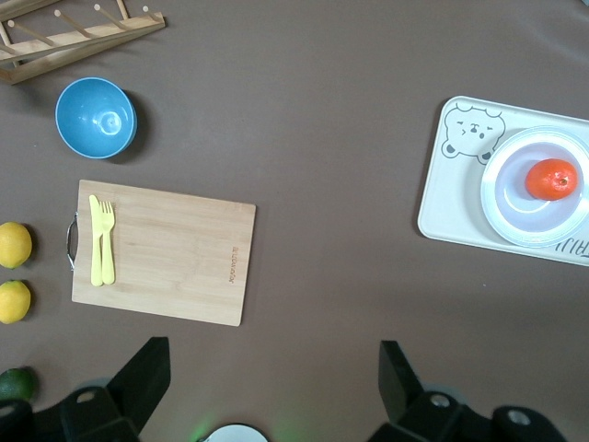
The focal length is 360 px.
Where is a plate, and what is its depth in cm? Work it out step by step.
Pixel: (528, 221)
Edges: (534, 127), (534, 247)
Span in pixels = 247 - 127 = 120 px
Actual span ≈ 22.6 cm
Depth = focal length * actual span / span in pixels = 360 * 22.6 / 120 = 67.8 cm
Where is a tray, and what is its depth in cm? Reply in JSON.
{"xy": [451, 216], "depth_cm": 67.9}
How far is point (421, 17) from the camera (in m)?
0.637
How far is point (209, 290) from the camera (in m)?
0.688
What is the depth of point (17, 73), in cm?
62.7
